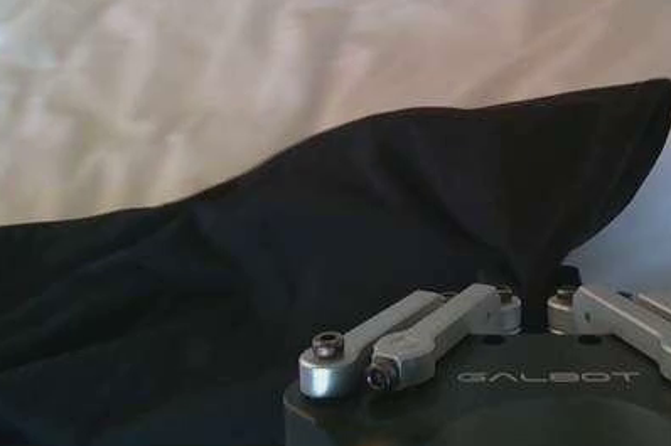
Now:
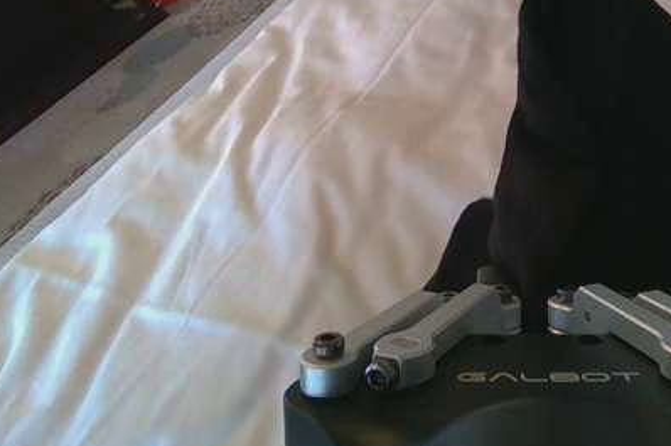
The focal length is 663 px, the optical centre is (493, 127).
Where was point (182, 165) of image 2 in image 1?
out of view
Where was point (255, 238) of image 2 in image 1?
out of view
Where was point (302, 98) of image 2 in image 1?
out of view
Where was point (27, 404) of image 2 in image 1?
out of view
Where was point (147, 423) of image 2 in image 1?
out of view
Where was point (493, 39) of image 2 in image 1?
[36, 90]
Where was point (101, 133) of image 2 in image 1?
out of view
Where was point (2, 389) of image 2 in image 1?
out of view
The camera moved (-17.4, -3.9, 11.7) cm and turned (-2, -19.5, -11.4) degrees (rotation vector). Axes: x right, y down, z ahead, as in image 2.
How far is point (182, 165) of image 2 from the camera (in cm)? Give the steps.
In image 1: out of view, so can't triangulate
Depth: about 58.3 cm
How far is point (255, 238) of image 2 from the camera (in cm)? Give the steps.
In image 1: out of view, so can't triangulate
Depth: about 46.2 cm
